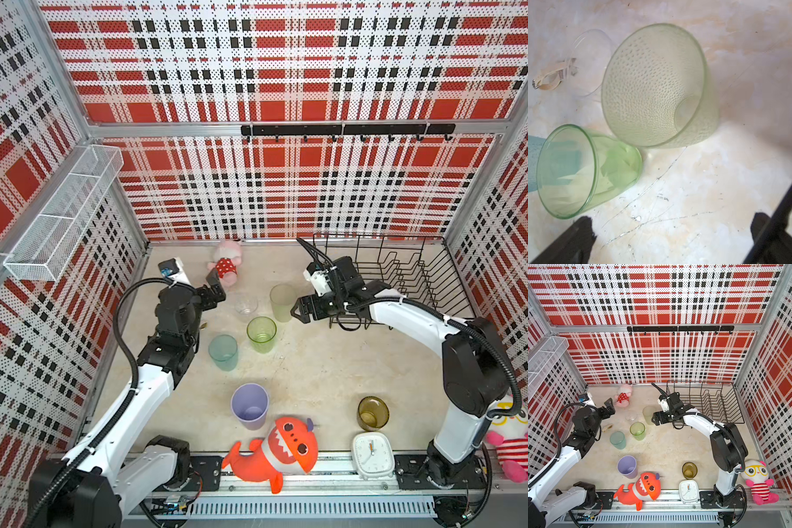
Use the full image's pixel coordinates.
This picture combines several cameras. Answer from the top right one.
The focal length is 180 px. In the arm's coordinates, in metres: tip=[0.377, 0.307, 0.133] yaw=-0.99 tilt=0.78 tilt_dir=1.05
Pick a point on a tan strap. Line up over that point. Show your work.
Tan strap: at (548, 77)
Going straight down, the gripper lands at: (713, 198)
Gap right in the image: about -0.280 m
Gap up in the image: about 0.182 m
Image right, in the arm's axes = (cos(yaw), sin(yaw)) = (cos(-0.99), sin(-0.99)) = (0.549, -0.836)
Image up, in the arm's axes = (-sin(yaw), cos(yaw)) = (0.836, 0.549)
Move = gap right * image right + gap up * image up = -0.280 * (0.549, -0.836) + 0.182 * (0.836, 0.549) = (-0.002, 0.334) m
Goal = tip + move = (0.377, 0.307) + (-0.002, 0.334) = (0.375, 0.641) m
Distance to move = sqrt((-0.002)^2 + 0.334^2) = 0.334 m
Lined up to begin with (within 0.02 m)? 0.334 >= 0.02, so no
